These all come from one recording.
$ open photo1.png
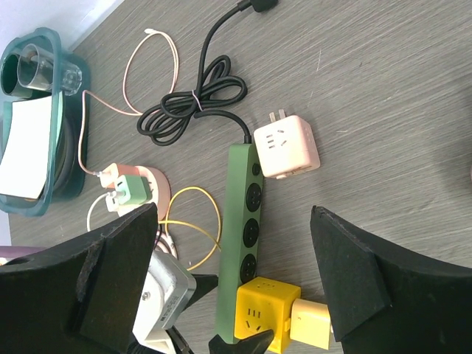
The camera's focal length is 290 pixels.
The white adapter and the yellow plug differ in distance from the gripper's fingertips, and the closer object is the white adapter.
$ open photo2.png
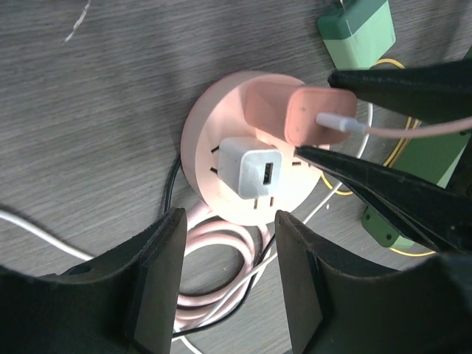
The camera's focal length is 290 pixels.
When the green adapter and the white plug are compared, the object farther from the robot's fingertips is the green adapter.
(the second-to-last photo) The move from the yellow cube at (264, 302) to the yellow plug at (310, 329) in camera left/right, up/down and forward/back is 1.9 inches right, 1.1 inches down and 0.3 inches back.
